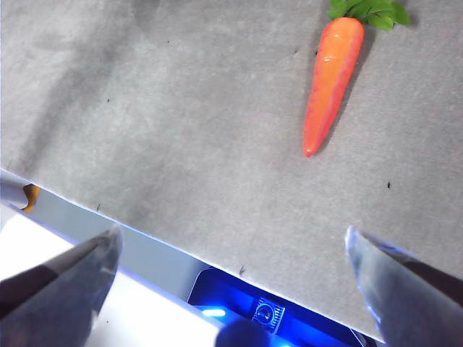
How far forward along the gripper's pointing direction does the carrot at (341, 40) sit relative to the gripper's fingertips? Around 22.7 centimeters.
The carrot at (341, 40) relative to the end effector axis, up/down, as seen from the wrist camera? Up by 7.7 centimeters.
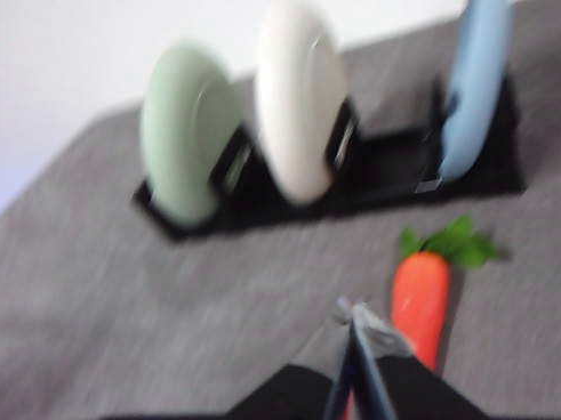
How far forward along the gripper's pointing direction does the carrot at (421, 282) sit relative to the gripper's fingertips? Around 22.4 centimeters.
